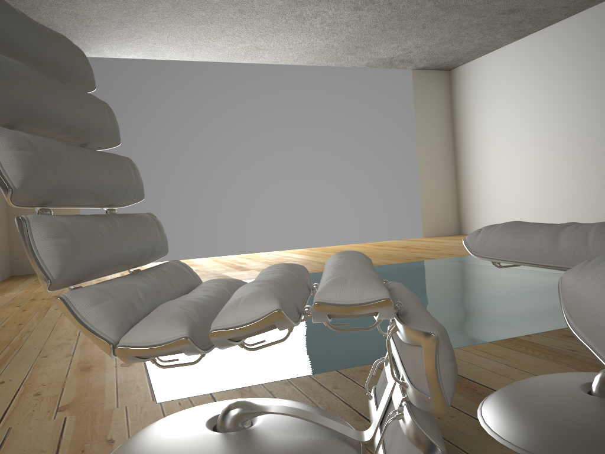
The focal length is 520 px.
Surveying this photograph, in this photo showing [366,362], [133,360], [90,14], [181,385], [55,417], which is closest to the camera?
[133,360]

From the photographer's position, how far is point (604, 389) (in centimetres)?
111

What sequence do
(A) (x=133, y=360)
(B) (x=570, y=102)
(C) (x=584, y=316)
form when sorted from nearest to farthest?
(C) (x=584, y=316) < (A) (x=133, y=360) < (B) (x=570, y=102)

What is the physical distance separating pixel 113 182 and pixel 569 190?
5.90 metres

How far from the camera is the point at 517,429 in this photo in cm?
106

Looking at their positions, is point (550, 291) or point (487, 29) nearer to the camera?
point (550, 291)

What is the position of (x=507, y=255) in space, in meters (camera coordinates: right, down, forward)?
(0.46, 0.10, 1.18)

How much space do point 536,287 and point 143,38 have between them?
4.64 metres

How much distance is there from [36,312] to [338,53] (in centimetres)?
479

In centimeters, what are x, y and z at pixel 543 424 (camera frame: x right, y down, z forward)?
(48, 42, 104)

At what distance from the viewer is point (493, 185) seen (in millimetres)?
7100

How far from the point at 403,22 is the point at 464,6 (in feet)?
2.11

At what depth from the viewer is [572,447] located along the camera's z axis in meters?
0.97

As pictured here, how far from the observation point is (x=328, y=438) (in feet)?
3.43

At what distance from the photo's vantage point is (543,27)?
6.10 metres

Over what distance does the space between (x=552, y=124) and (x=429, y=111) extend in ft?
6.40

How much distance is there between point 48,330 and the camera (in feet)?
8.32

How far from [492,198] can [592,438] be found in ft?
21.4

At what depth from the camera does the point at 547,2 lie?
532 centimetres

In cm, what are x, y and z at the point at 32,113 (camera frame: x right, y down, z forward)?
(-51, -19, 99)

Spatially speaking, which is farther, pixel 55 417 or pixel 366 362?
pixel 366 362

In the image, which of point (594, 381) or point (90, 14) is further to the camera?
point (90, 14)

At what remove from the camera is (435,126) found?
773 centimetres
